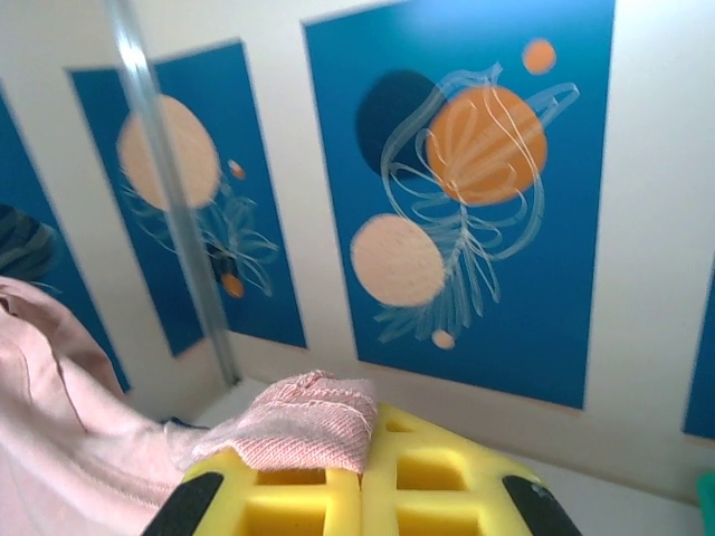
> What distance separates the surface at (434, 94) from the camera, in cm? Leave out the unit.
60.3
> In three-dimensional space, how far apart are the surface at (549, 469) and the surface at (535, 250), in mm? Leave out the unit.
394
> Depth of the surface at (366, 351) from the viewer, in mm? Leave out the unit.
871
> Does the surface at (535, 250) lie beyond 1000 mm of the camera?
No.
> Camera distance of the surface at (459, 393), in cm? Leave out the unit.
79.6
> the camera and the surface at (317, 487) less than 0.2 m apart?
Yes.
